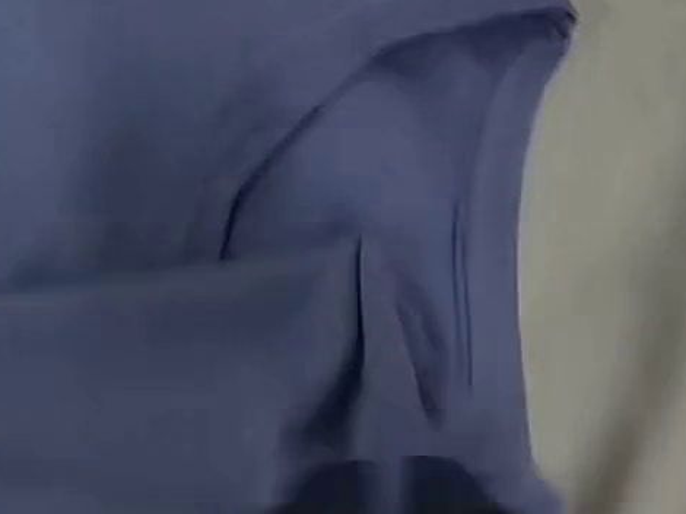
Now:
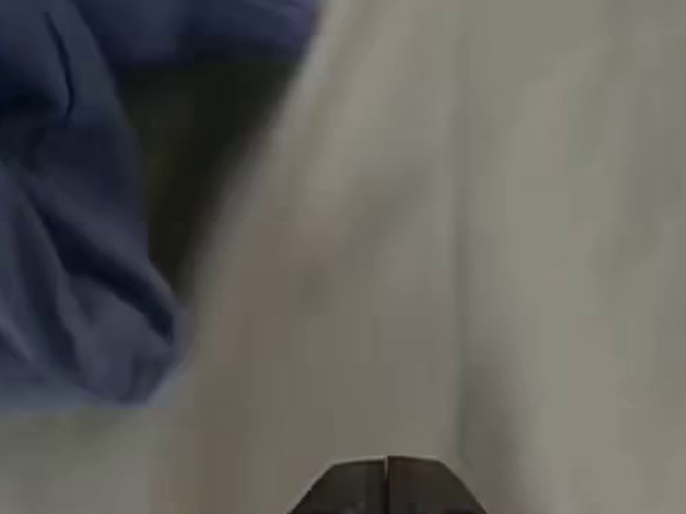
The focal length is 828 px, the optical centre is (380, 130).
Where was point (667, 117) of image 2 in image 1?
out of view
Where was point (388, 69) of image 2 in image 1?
out of view
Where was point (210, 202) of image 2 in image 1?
out of view
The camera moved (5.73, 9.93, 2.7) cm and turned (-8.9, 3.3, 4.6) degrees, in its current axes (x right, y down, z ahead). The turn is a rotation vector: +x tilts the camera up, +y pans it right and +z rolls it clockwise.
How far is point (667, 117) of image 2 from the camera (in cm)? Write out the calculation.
Same point in image 1: out of view, so can't triangulate
Depth ≈ 13.7 cm
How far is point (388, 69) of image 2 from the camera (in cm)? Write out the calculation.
Same point in image 1: out of view, so can't triangulate
Depth ≈ 14.4 cm
